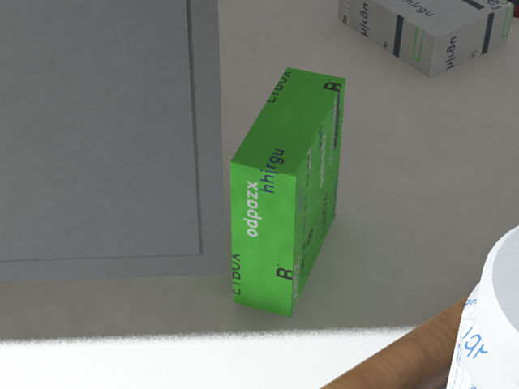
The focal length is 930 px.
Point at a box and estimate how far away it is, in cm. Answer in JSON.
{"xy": [285, 190], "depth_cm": 37.2}
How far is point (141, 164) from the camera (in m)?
0.299
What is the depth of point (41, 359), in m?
0.402
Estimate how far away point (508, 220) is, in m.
0.471
